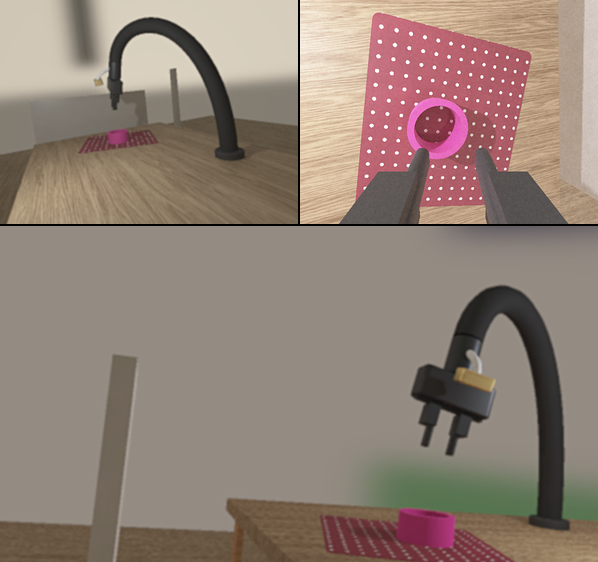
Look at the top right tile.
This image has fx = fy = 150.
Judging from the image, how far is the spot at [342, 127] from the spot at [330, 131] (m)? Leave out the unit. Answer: 0.018
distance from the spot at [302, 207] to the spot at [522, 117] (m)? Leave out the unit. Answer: 0.437
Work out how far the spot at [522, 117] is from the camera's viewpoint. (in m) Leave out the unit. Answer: 0.317
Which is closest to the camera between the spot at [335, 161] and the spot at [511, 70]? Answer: spot at [335, 161]
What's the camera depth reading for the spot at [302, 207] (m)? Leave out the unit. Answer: 0.246
